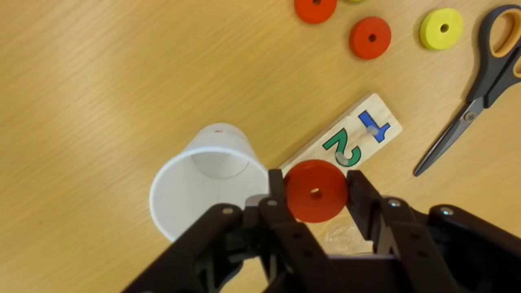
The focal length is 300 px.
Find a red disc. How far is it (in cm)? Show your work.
Pixel: (369, 39)
Opposite edges: (370, 17), (370, 59)
Apparent size = 59 − 17 = 42 px
Physical size ≈ 3.6 cm
Distance from the camera = focal length × physical size ÷ apparent size = 300 × 3.6 ÷ 42 = 25.7 cm
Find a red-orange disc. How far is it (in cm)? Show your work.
Pixel: (314, 179)
Opposite edges: (312, 160), (321, 221)
Apparent size = √((321 − 312)² + (221 − 160)²) = 62 px
Physical size ≈ 3.5 cm
Distance from the camera = focal length × physical size ÷ apparent size = 300 × 3.5 ÷ 62 = 16.9 cm
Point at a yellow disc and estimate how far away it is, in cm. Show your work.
Pixel: (442, 25)
Opposite edges: (420, 29), (462, 29)
Apparent size = 462 − 420 = 42 px
Physical size ≈ 3.8 cm
Distance from the camera = focal length × physical size ÷ apparent size = 300 × 3.8 ÷ 42 = 27.1 cm
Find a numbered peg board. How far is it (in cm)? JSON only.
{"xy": [346, 137], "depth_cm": 30.6}
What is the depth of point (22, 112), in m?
0.283
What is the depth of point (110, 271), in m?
0.361
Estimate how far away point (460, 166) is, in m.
0.339
